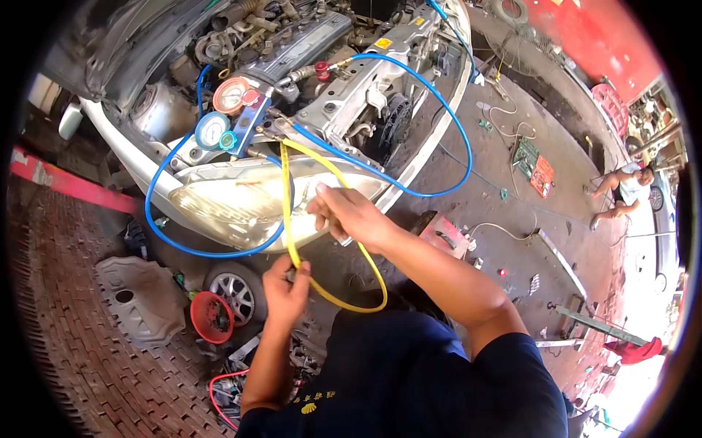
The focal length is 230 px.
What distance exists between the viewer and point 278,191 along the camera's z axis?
398 mm

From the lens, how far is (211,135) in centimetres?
36.4

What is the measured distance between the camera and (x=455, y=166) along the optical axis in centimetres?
156.6

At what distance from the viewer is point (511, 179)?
1.561 metres

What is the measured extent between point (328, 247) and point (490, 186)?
1366 millimetres

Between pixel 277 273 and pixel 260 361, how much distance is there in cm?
19.6

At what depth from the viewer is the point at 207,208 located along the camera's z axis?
364 millimetres

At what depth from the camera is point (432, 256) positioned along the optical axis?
0.314 meters

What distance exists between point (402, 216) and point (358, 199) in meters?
1.222

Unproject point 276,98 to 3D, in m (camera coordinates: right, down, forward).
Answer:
(-0.201, -0.333, 0.534)

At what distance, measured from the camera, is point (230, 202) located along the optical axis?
37.3cm

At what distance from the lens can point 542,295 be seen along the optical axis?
135.6cm

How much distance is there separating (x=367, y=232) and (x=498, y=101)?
2318 mm

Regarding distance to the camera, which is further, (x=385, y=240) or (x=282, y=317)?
(x=282, y=317)

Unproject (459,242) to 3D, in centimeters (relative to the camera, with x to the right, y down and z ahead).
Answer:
(65.4, 14.0, 122.2)

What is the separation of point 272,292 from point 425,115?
176.7 centimetres

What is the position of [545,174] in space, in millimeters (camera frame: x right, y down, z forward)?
(1903, -436, 1529)

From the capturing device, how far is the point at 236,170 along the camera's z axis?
0.380 meters

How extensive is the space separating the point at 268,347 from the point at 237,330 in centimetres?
130.6
